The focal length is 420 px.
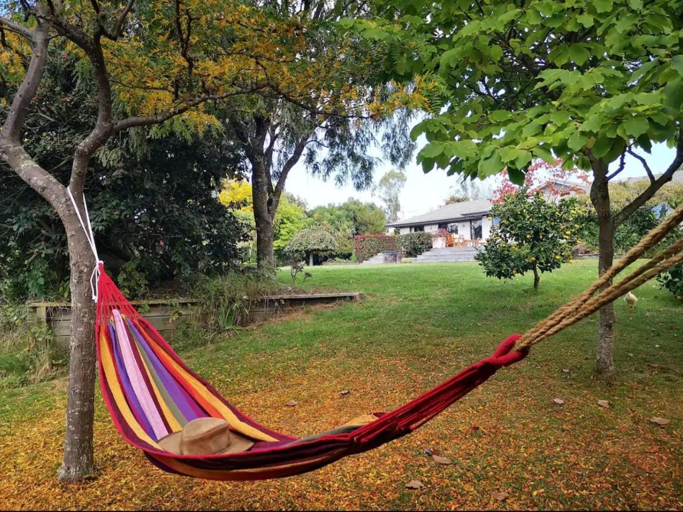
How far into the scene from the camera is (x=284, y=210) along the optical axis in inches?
771

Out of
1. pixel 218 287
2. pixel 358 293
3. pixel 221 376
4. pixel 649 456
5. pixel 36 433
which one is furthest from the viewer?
pixel 358 293

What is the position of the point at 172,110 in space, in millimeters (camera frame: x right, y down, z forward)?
(-932, -804, 2298)

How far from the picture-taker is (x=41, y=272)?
4.16 m

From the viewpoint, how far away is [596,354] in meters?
3.12

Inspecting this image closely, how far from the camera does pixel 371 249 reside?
18.1 metres

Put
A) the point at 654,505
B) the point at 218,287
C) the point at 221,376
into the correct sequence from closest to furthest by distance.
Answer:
the point at 654,505 → the point at 221,376 → the point at 218,287

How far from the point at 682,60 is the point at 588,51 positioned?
2.77 feet

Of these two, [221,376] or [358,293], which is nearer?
[221,376]

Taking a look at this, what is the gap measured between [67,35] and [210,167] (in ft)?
10.9

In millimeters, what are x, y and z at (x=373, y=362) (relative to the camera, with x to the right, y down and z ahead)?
(251, 849, 3305)

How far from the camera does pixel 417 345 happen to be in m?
3.66

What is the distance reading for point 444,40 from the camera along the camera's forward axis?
2458mm

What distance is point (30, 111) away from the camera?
13.6 ft

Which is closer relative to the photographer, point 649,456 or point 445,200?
point 649,456

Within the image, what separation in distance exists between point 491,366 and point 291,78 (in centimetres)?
232

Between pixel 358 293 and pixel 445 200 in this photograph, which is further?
pixel 445 200

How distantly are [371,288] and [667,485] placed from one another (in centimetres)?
473

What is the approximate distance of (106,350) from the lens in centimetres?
174

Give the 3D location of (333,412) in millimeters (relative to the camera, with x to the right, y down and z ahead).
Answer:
(-49, 925, 2455)

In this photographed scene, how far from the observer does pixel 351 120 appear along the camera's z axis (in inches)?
173

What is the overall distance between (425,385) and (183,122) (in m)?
2.77

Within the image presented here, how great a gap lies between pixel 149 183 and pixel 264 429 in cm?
364
